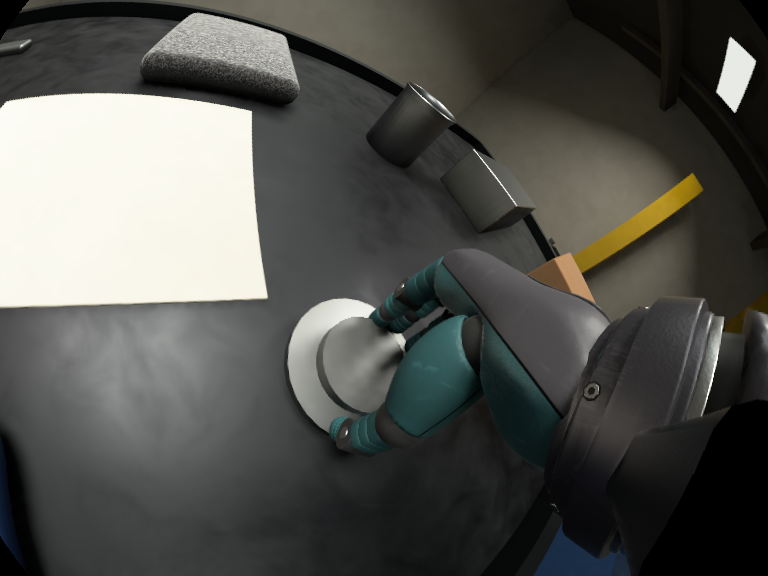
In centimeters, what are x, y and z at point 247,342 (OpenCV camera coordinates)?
(-8.3, 3.3, 15.2)

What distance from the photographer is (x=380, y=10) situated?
2852 millimetres

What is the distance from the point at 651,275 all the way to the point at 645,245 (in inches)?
19.61

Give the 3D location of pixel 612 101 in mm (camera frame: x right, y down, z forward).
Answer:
(4219, -3443, 2979)

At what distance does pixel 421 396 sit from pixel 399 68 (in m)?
5.83

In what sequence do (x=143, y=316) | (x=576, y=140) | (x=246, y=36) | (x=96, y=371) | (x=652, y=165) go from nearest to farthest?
(x=96, y=371) → (x=143, y=316) → (x=246, y=36) → (x=652, y=165) → (x=576, y=140)

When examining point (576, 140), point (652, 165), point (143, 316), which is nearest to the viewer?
point (143, 316)

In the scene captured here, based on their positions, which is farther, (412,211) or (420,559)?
(412,211)

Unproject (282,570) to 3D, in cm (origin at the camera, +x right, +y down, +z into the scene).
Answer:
(-5.7, 16.0, 8.9)

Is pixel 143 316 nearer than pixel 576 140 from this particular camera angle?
Yes

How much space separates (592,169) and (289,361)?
5.52 metres

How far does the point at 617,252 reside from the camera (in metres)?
3.21

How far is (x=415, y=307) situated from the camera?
6.48 inches

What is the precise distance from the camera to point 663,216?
2402mm

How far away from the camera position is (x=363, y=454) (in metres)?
0.12

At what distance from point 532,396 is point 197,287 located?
0.574 ft

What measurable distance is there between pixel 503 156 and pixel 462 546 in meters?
6.08

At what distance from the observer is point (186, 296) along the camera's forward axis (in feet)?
0.45

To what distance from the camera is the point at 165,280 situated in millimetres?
130

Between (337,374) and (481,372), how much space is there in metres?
0.10

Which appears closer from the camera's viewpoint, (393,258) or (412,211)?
(393,258)

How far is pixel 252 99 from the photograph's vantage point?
0.869 feet

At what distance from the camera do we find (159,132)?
0.16 meters
